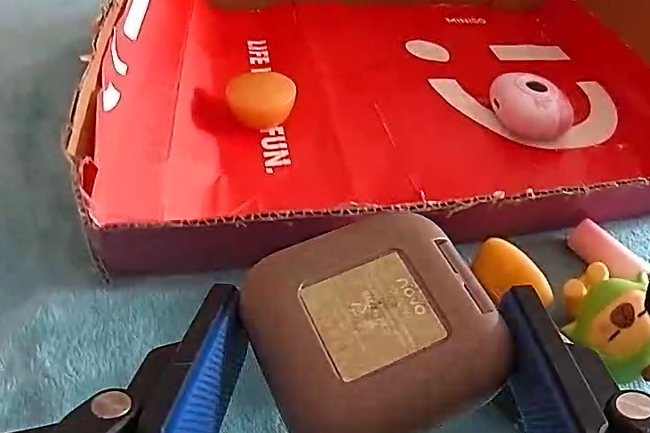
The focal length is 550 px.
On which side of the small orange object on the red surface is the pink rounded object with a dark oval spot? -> To its right
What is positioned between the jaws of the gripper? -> A greyish-brown rounded square case
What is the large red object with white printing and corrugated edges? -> A cardboard box
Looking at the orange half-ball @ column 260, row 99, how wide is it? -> 1.5 inches.
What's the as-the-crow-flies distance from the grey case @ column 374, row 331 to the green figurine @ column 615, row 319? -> 4.8 inches.
